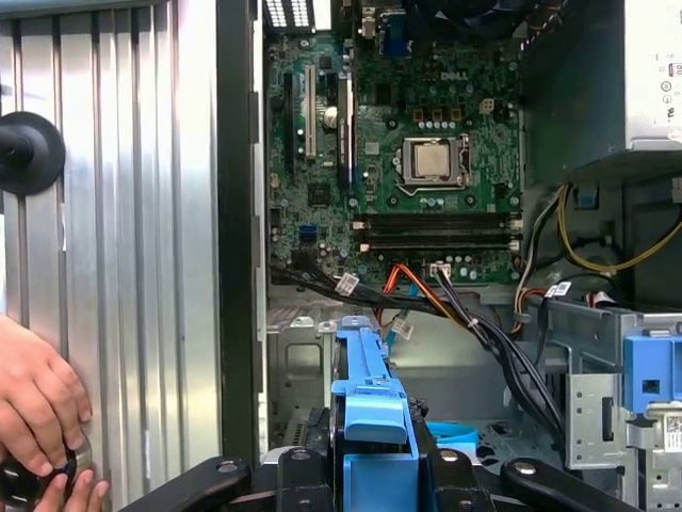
Distance of the blue carrier at (368, 410) from the lens in cm?
12.3 centimetres
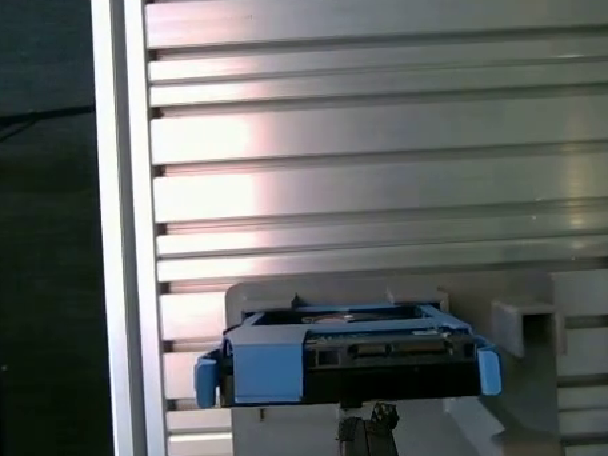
Distance of the table at (440, 108) from the lens in cm?
35.4 centimetres
